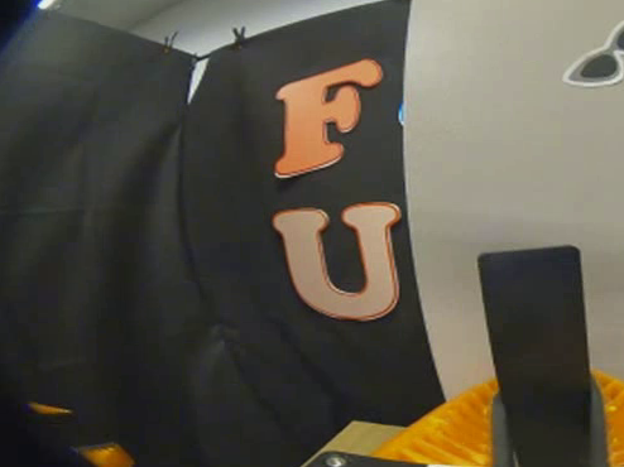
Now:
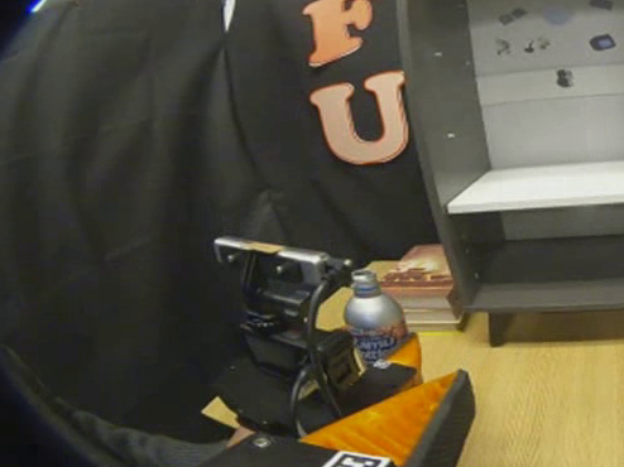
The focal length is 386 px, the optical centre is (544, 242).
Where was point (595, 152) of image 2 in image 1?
hidden
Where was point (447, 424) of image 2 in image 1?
on the gripper
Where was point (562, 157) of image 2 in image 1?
hidden
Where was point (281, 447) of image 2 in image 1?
on the gripper
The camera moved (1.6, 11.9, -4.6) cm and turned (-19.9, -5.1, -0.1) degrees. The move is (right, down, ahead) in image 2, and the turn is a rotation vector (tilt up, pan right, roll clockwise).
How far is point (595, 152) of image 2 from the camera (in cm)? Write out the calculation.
Match in image 1: hidden, so can't triangulate
Depth by eye ≈ 77.0 cm
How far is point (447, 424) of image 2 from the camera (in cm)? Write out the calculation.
Match in image 1: it moves with the camera, so can't triangulate
Depth by eye ≈ 10.8 cm
